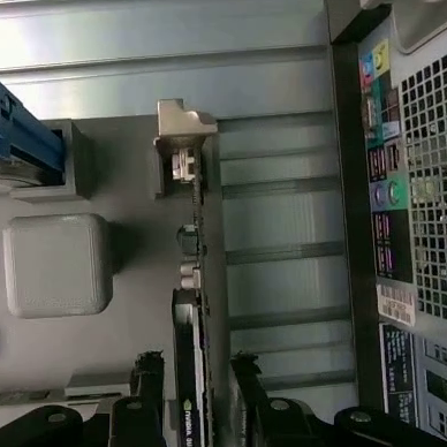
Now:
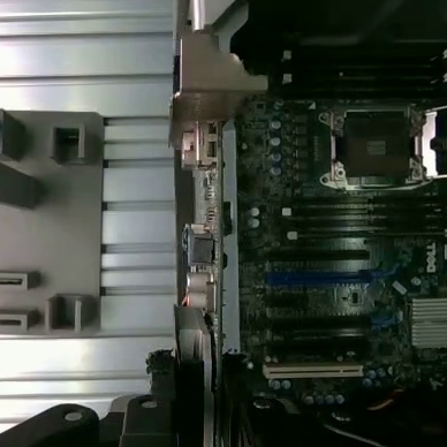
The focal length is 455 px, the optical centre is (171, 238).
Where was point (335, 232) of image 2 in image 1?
out of view
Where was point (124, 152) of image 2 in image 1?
[252, 172]
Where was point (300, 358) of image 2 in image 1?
out of view
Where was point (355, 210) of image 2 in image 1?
out of view
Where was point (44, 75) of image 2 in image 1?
[116, 61]
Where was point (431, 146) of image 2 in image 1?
out of view
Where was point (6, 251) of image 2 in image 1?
[83, 343]
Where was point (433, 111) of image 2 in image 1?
out of view
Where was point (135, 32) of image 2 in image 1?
out of view
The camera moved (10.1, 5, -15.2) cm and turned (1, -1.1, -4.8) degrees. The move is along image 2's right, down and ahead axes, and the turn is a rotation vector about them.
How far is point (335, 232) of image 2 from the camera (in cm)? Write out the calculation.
Same point in image 1: out of view, so can't triangulate
Estimated depth ≈ 40.8 cm
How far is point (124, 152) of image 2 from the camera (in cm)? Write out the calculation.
Same point in image 1: (252, 172)
Lens distortion: small
Corrected for the turn = (252, 172) rotated by (-1, 1.1, 4.8) degrees = (266, 187)
Disparity in x = 266 - 124 = 142 px
Pixels from centre = 266 - 171 = 95 px
Depth = (focal length · move right - pixels from centre · move ahead) / disparity = (455 · 10.1 - 95 · (-15.2)) / 142 = (4595.5 - (-1444)) / 142 = 6039.5 / 142 = 42.5 cm
